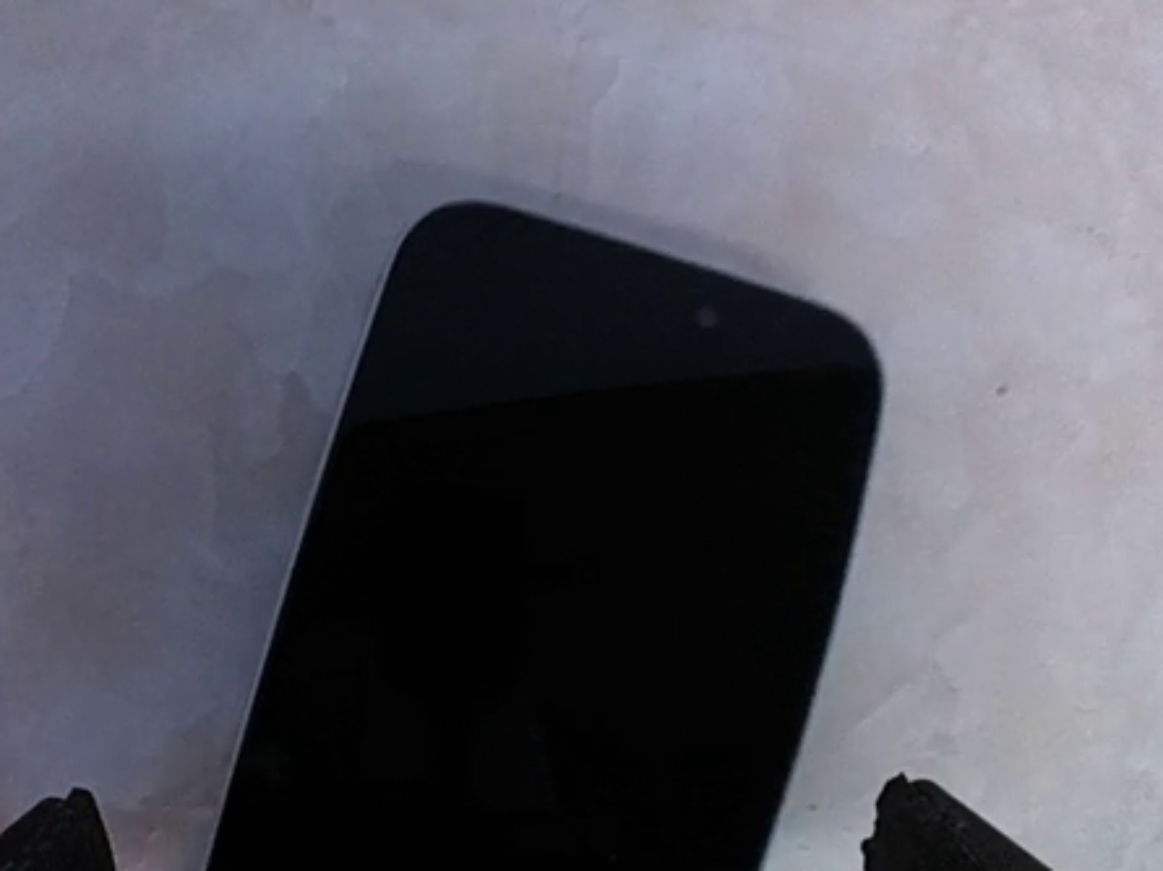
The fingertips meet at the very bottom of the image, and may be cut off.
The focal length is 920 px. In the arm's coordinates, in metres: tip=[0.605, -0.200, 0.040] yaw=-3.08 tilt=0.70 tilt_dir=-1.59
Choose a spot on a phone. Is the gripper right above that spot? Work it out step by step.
Phone: pixel (538, 676)
Where the gripper would land: (476, 822)
Offset right in the picture ≈ 0.008 m
Offset up in the picture ≈ 0.020 m
Picture right, in the arm's axes = (cos(yaw), sin(yaw)) = (cos(-3.08), sin(-3.08)) = (-0.998, -0.062)
Picture up, in the arm's axes = (-sin(yaw), cos(yaw)) = (0.062, -0.998)
Move = offset right × picture right + offset up × picture up = 0.008 × (-0.998, -0.062) + 0.020 × (0.062, -0.998) = (-0.007, -0.020) m
Target = tip + move = (0.605, -0.200) + (-0.007, -0.020) = (0.598, -0.220) m
Distance to move = √((-0.007)² + (-0.020)²) = 0.021 m
Lined up (within 0.02 m)? 0.021 ≥ 0.02, so no
